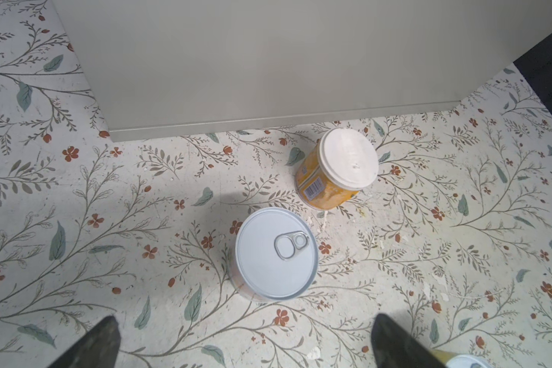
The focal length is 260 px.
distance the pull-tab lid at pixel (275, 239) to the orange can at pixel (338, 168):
0.092 meters
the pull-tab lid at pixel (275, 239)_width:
0.073 meters
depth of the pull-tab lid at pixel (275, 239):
0.226 meters
